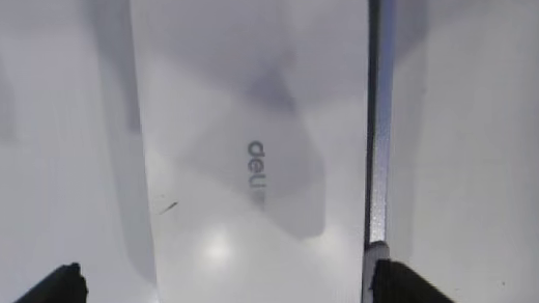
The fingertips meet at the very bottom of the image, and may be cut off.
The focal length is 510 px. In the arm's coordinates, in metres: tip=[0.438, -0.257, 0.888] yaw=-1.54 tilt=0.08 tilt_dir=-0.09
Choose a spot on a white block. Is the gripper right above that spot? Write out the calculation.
White block: at (251, 144)
Where the gripper would land: (224, 236)
Gap right in the picture ≈ 0.008 m
Gap up in the picture ≈ 0.028 m
Picture right, in the arm's axes = (cos(yaw), sin(yaw)) = (cos(-1.54), sin(-1.54)) = (0.031, -1.000)
Picture up, in the arm's axes = (-sin(yaw), cos(yaw)) = (1.000, 0.031)
Move = gap right * picture right + gap up * picture up = 0.008 * (0.031, -1.000) + 0.028 * (1.000, 0.031) = (0.028, -0.007) m
Target = tip + move = (0.438, -0.257) + (0.028, -0.007) = (0.466, -0.264) m
Length of the move = sqrt(0.028^2 + (-0.007)^2) = 0.029 m
Lined up (within 0.02 m)? 0.029 >= 0.02, so no
